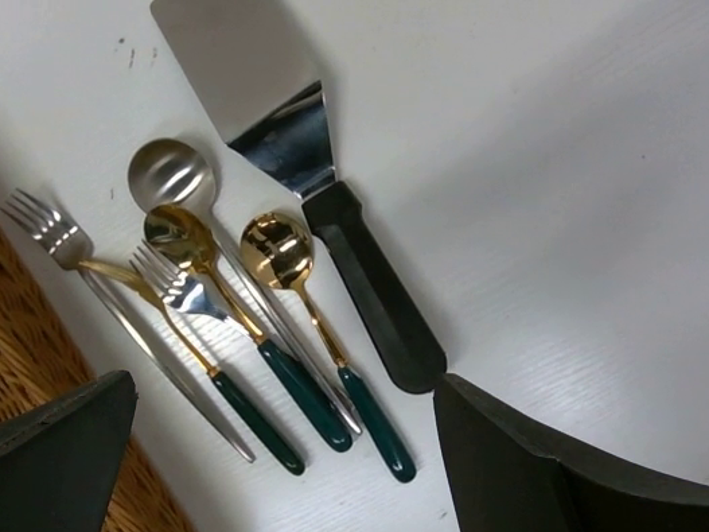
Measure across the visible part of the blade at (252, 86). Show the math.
Actual size: about 6.5 cm
Edges: (207, 111), (309, 55)
Size in pixels = sqrt((309 - 207)^2 + (111 - 55)^2) = 116 px
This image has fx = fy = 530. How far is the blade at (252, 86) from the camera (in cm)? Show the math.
Distance = focal length * actual size / size in pixels = 530 * 6.5 / 116 = 29.7 cm
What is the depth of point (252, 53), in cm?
29.9
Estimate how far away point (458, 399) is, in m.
0.13
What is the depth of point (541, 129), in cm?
28.7
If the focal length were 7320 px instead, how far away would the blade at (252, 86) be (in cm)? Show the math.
Distance = focal length * actual size / size in pixels = 7320 * 6.5 / 116 = 410.2 cm
